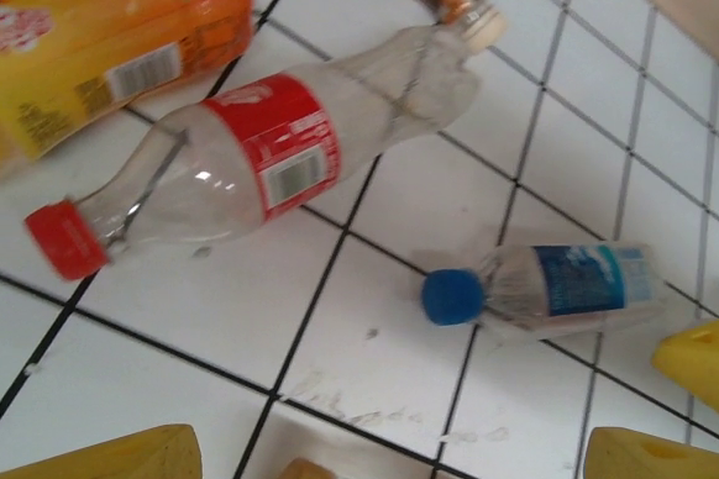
Does the blue-capped bottle at (556, 290) miss out on being the less distant of it and the red cap at (62, 232) from the lens?
=> Yes
In a coordinate system for this image where y increases upward, would the orange juice bottle at (84, 41) get a lower y value than the blue-capped bottle at (556, 290)?
=> No
Which sits closer to the frame's right border: the orange juice bottle at (84, 41) or the blue-capped bottle at (556, 290)?
=> The blue-capped bottle
Sorting items by how far they are from the camera, closest first, does the red cap at (62, 232) come after the blue-capped bottle at (556, 290)?
=> No
If the orange juice bottle at (84, 41) and the blue-capped bottle at (556, 290) traded places, would the blue-capped bottle at (556, 290) then be on the right or left of the orange juice bottle at (84, 41) in the photo?
=> Left
